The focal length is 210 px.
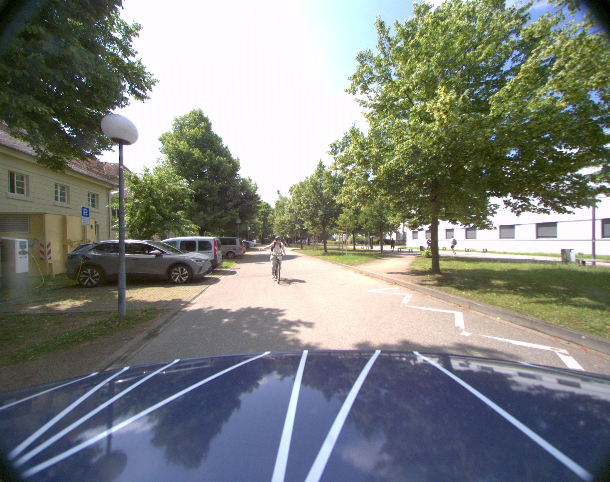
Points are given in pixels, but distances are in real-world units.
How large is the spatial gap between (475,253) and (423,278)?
20.7 meters

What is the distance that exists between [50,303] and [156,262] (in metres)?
2.60

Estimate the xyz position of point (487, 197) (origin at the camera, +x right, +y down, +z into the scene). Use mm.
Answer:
(6508, -1654, 7708)

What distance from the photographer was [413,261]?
14886 mm

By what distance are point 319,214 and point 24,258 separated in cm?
1540

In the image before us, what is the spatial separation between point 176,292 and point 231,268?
6297 mm

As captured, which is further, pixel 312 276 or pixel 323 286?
pixel 312 276

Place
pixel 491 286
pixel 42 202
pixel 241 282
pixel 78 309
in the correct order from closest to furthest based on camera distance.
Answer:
pixel 78 309, pixel 491 286, pixel 241 282, pixel 42 202

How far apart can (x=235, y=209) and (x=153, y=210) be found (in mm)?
9098

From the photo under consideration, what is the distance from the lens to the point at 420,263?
12962 mm

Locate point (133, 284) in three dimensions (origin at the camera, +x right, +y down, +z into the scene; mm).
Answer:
(-6813, 1630, 8444)

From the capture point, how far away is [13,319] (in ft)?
15.1

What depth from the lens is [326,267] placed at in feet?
41.8

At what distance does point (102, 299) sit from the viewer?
6425 millimetres

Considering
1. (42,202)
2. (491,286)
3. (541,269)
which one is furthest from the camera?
(42,202)

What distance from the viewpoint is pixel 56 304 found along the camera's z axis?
232 inches

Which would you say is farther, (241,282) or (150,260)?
(241,282)

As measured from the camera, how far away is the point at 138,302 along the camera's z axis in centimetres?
607

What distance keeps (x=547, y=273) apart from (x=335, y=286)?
881 cm

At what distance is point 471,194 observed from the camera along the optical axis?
7.76 meters

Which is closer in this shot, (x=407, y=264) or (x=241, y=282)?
(x=241, y=282)

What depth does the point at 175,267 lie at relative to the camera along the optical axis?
830 cm

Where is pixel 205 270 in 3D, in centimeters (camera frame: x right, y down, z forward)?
(-389, 105, 829)
